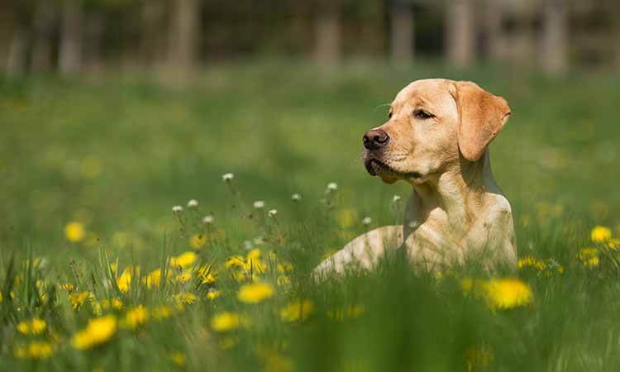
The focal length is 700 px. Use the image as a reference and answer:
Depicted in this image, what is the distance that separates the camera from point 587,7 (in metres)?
31.3

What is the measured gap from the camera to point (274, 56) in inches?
926

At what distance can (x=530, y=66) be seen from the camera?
20.3 metres

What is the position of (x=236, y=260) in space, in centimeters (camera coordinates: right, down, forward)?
(-32, 32, 298)

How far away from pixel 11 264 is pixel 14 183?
750 cm

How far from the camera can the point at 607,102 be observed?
15.1 meters

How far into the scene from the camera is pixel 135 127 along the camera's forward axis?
14.0 meters

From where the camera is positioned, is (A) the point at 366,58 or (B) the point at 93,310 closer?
(B) the point at 93,310

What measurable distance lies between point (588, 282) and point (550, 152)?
9.84 metres

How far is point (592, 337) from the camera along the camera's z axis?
2.06 m

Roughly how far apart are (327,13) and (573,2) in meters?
11.0

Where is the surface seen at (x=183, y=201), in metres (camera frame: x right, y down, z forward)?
(-1.49, 0.18, 8.19)

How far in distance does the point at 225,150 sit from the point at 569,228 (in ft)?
29.8

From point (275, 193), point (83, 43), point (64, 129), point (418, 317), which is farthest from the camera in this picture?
point (83, 43)

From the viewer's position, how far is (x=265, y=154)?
11.8m

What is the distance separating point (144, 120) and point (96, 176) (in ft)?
15.7

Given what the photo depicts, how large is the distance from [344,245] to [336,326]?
1.80 meters

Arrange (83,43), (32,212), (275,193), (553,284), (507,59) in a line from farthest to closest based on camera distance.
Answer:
(83,43), (507,59), (32,212), (275,193), (553,284)

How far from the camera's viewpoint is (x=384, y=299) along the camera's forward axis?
1.87m

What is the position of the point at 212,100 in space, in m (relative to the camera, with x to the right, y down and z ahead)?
(-2.46, -2.17, 17.61)

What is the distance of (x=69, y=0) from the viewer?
88.8 feet

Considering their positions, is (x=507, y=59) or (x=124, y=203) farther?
(x=507, y=59)

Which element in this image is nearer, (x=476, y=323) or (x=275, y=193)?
(x=476, y=323)
